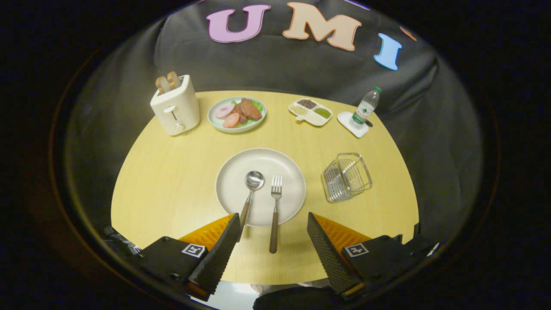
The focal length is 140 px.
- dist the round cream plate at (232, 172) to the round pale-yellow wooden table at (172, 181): 7 inches.
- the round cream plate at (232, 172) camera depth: 13 inches.
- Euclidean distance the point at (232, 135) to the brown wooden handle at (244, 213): 11 inches.
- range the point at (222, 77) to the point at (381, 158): 32 inches.
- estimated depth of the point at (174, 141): 14 inches.
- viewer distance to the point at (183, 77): 12 inches.
